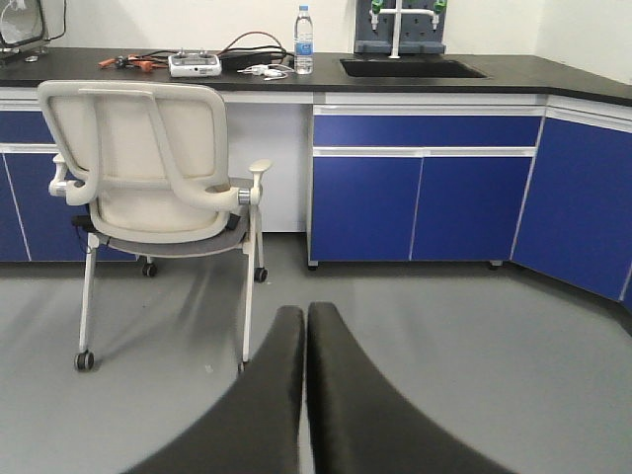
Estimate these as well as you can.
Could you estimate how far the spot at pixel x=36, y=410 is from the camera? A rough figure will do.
about 133 centimeters

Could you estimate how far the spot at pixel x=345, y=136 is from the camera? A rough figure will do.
about 168 centimeters

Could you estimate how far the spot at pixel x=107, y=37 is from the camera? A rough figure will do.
about 215 centimeters

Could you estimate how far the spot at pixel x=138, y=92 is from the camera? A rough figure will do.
about 105 centimeters

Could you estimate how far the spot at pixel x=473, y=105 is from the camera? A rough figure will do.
about 164 centimeters

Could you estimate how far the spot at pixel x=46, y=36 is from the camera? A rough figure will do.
about 199 centimeters

